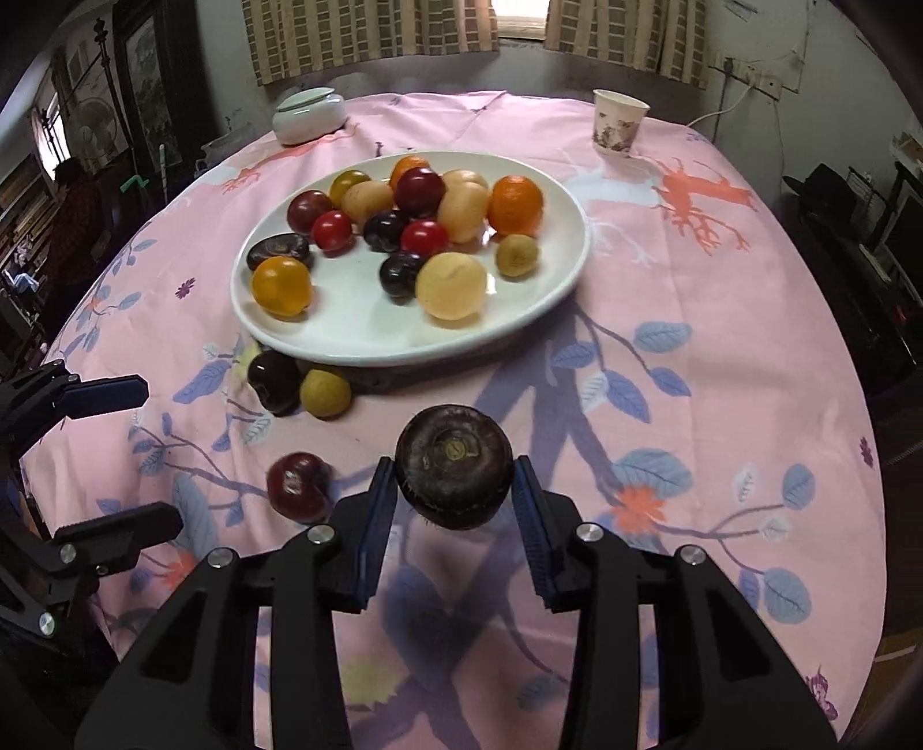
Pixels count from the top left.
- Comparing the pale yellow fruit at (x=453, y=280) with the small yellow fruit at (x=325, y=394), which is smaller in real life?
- The small yellow fruit
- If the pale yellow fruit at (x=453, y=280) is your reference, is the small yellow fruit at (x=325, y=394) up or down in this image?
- Down
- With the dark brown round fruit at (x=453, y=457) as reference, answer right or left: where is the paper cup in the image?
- Right
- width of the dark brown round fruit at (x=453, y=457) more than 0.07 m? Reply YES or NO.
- NO
